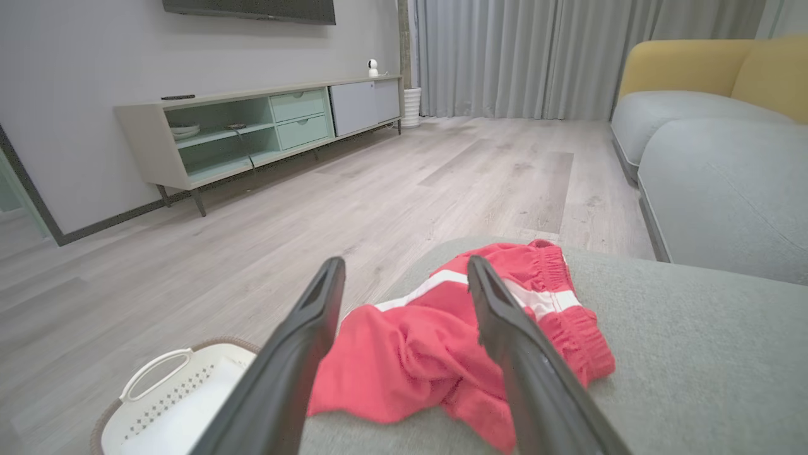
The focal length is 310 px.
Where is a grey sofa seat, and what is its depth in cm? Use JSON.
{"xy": [702, 394], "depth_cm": 18.5}
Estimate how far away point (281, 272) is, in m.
1.008
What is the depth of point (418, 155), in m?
2.179
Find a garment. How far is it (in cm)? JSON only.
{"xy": [408, 364], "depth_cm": 19.1}
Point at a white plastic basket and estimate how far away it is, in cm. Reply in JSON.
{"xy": [133, 412], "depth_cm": 45.2}
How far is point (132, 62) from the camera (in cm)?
133.1
